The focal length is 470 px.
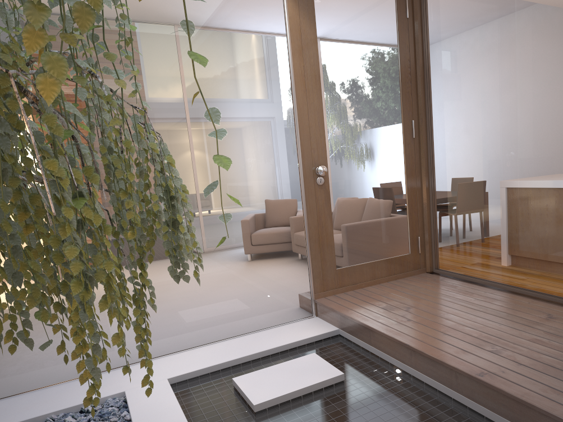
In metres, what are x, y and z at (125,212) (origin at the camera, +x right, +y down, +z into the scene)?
(-0.35, 0.01, 1.26)

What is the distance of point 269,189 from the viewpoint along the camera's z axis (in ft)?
11.5

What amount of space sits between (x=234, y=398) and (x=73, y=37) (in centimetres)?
220

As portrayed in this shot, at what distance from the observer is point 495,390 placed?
185 centimetres

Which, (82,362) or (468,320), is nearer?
(82,362)

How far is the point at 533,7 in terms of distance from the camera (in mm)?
2760

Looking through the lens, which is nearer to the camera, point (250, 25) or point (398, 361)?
point (398, 361)

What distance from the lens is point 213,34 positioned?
334 cm

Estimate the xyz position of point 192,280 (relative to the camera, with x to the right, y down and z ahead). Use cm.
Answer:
(-55, 47, 336)

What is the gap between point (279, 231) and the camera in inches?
140

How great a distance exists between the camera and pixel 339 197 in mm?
3699

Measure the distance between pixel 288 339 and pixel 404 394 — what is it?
1.12 meters

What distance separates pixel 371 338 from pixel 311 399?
0.61 m

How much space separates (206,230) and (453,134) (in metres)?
1.96

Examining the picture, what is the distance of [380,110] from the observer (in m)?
3.79

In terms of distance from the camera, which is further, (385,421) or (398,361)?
(398,361)

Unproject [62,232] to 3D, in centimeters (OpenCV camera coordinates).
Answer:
(-31, 3, 80)

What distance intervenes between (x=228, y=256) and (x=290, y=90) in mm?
1238

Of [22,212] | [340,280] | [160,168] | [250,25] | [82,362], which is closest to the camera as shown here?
[22,212]

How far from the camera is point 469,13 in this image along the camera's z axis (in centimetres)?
331

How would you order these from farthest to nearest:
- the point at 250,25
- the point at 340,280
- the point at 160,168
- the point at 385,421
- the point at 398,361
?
1. the point at 340,280
2. the point at 250,25
3. the point at 398,361
4. the point at 385,421
5. the point at 160,168

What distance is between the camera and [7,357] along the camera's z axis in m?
3.05

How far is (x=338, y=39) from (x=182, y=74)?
1.15 meters
